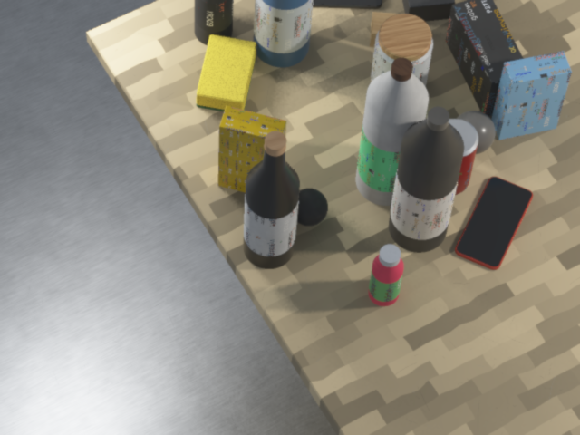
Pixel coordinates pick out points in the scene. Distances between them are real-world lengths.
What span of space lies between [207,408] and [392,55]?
914 mm

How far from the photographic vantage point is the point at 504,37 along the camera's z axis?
3.271m

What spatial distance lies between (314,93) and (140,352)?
782mm

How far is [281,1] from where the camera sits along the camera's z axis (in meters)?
3.193

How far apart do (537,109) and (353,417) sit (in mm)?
559

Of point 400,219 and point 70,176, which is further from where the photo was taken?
point 70,176

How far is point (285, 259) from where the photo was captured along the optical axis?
10.375 ft

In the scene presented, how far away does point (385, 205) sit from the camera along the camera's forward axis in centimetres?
323.2

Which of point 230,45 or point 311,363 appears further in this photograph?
point 230,45

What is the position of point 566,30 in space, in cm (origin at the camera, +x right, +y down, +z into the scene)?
(43.7, -29.5, 340.3)

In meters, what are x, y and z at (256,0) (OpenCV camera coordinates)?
(-0.050, -0.326, 3.241)

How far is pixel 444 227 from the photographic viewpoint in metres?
3.162

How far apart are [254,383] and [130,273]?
1.046ft

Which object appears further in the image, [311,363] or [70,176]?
[70,176]

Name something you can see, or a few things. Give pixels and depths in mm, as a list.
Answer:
- bottle (426, 182): 3018 mm

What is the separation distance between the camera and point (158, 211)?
13.265ft

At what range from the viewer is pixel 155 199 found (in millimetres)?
4055

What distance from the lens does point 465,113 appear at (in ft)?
10.663
